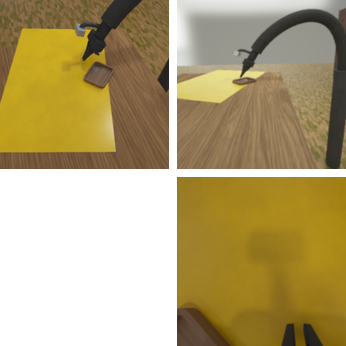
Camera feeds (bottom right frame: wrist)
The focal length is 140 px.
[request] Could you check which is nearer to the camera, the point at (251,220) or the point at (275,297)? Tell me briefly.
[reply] The point at (275,297), by the look of it.
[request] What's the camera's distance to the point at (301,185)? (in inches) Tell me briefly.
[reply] Somewhere near 5.3 inches.
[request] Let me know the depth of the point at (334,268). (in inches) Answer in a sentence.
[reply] I'd say 4.1 inches.
